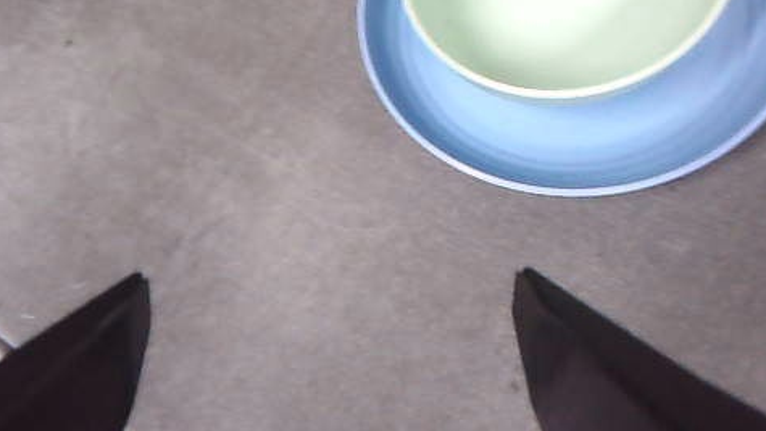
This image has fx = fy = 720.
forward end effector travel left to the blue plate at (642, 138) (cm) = 19.5
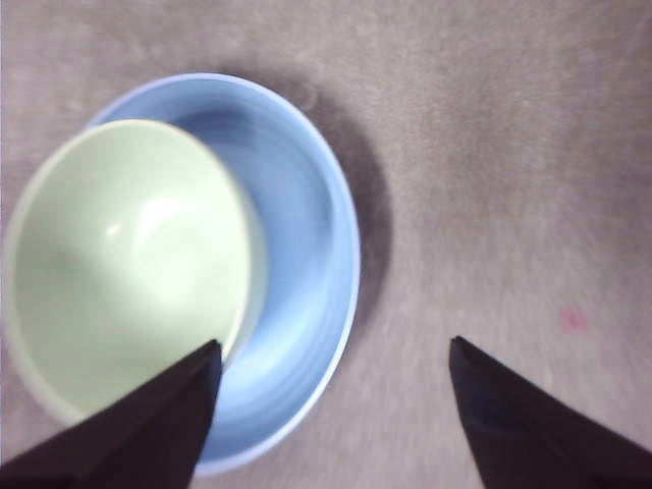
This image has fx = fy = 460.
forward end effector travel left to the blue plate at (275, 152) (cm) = 14.8
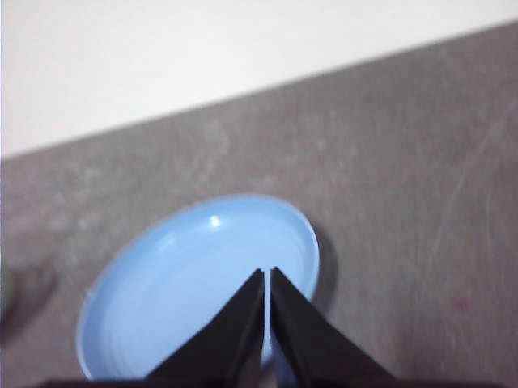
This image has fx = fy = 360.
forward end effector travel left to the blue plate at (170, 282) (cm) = 17.7
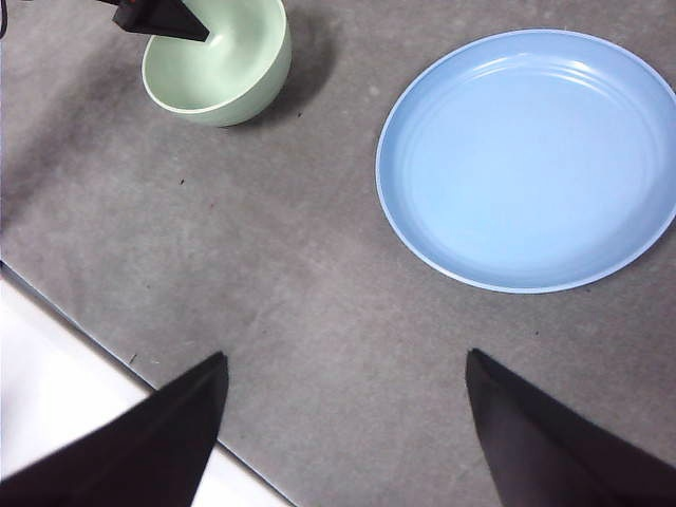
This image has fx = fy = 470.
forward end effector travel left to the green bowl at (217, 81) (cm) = 35.9
